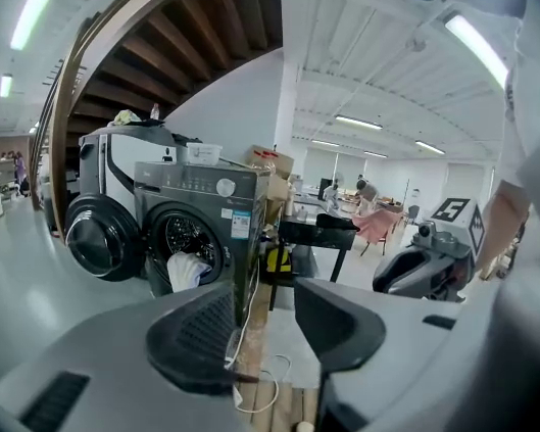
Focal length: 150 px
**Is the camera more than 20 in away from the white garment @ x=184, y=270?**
yes

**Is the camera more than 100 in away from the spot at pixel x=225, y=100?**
no

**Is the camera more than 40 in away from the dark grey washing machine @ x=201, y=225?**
no

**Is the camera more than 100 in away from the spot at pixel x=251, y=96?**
no

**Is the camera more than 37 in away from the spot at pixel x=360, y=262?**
yes

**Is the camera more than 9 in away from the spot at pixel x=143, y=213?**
yes

